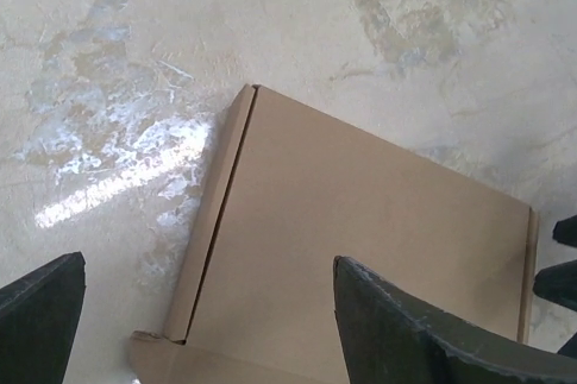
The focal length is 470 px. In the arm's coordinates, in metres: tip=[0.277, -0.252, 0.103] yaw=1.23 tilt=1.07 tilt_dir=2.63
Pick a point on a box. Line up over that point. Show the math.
Box: at (305, 190)
Going straight down, the gripper lands at: (159, 273)
Offset right in the picture ≈ 0.068 m
Offset up in the picture ≈ 0.041 m
Picture right, in the arm's axes = (cos(yaw), sin(yaw)) = (cos(1.23), sin(1.23)) = (0.334, 0.942)
Picture up, in the arm's axes = (-sin(yaw), cos(yaw)) = (-0.942, 0.334)
Move = offset right * picture right + offset up * picture up = 0.068 * (0.334, 0.942) + 0.041 * (-0.942, 0.334) = (-0.016, 0.078) m
New position = tip + move = (0.277, -0.252) + (-0.016, 0.078) = (0.261, -0.174) m
Distance to move = sqrt((-0.016)^2 + 0.078^2) = 0.080 m
Lined up already (within 0.02 m)? 0.080 >= 0.02, so no
